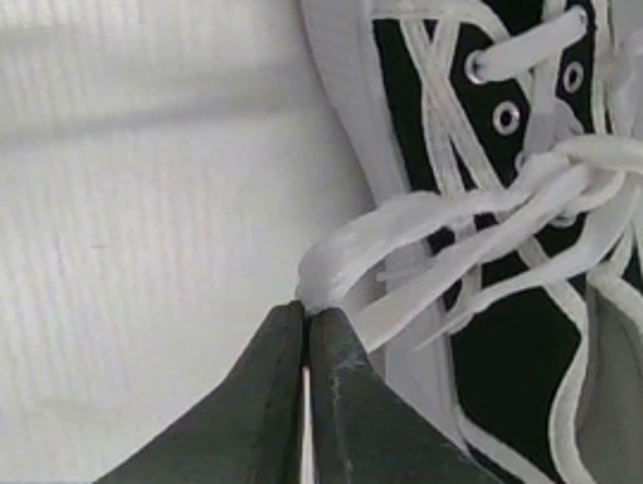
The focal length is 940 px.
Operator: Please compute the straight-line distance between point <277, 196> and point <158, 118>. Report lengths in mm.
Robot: 46
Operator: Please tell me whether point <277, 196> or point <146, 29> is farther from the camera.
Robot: point <277, 196>
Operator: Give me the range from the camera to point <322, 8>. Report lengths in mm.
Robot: 248
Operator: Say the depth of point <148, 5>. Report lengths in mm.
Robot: 239
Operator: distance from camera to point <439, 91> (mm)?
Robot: 237
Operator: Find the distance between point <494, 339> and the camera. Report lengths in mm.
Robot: 260
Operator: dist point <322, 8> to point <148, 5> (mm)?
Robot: 46
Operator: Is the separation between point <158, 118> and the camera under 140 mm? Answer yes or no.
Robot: No
